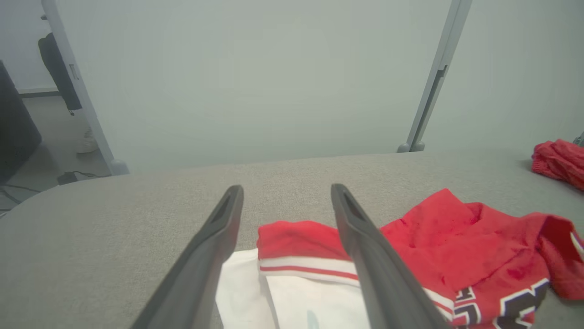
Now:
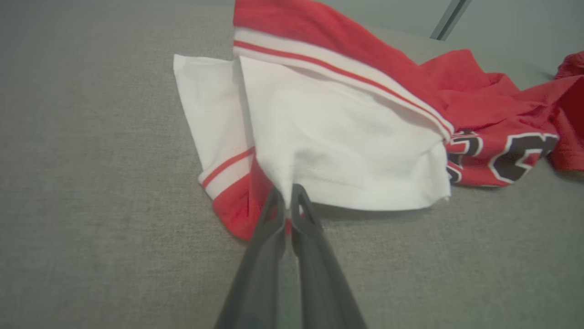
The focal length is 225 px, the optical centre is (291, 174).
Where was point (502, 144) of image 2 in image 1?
[497, 310]
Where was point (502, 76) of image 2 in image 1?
[482, 206]
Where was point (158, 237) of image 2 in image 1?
out of view
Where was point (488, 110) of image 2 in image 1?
[478, 260]
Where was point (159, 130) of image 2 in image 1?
out of view
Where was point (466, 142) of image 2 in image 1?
[466, 314]
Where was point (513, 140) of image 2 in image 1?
[506, 303]
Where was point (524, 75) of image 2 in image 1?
[504, 174]
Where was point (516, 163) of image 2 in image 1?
[516, 321]
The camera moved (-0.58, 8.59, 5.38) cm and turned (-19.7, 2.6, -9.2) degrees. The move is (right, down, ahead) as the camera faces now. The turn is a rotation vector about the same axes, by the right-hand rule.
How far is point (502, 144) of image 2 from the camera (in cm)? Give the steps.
In image 1: (497, 310)
Lens distortion: too large to triangulate
Depth by eye ≈ 14.5 cm
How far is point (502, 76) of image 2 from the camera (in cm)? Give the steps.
In image 1: (482, 206)
Lens distortion: too large to triangulate
Depth by eye ≈ 23.1 cm
